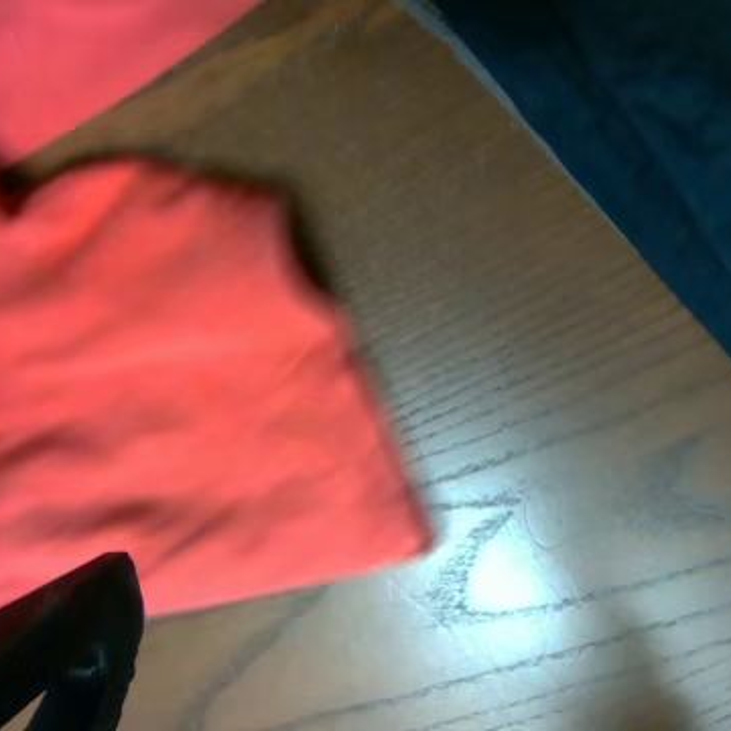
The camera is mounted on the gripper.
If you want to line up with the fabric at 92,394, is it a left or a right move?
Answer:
Left
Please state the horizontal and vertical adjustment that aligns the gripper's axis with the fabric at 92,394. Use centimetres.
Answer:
Left by 14.7 cm, then down by 4.9 cm
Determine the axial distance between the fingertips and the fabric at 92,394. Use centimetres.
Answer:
15.8 cm
